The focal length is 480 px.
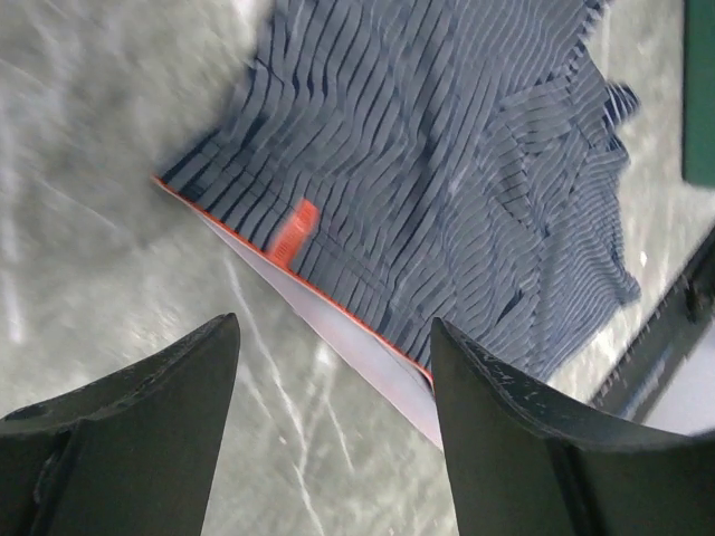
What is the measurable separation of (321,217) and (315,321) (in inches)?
2.01

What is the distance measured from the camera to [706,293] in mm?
526

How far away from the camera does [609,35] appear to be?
0.327m

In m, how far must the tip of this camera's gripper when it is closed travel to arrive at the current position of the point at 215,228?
0.076

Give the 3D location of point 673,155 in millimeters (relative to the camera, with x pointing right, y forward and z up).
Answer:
(280, 427, 100)

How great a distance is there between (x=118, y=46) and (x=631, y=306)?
1.494ft

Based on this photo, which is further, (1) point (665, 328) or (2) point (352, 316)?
(1) point (665, 328)

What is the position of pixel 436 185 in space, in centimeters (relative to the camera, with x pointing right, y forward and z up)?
(4.2, 26.2, 4.4)

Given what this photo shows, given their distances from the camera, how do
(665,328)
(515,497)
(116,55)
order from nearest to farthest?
(515,497) → (116,55) → (665,328)

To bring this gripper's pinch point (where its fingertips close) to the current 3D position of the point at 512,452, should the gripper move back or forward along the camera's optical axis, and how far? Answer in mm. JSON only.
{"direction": "back", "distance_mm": 76}

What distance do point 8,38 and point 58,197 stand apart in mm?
49

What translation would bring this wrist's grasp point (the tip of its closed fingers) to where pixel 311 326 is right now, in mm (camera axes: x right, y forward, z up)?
(-15, 86, -10)

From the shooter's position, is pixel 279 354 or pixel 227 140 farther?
pixel 279 354

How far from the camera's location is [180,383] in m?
0.098

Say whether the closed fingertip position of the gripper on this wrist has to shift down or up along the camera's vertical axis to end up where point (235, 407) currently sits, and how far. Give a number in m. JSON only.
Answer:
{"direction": "down", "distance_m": 0.045}

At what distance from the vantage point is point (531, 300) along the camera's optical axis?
344 mm

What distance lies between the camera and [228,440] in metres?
0.222

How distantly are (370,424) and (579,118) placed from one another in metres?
0.244

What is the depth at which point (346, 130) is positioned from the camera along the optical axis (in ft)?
0.724

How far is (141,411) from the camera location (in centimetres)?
8.1

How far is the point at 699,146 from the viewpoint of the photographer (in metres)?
0.417

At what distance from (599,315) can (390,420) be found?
0.232 meters

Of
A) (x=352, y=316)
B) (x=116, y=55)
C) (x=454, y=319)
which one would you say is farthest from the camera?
(x=454, y=319)

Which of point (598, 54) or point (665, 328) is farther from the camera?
point (665, 328)

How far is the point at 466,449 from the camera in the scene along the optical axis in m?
0.102

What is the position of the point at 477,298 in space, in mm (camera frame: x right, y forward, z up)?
(76, 307, -20)

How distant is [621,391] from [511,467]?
0.477m
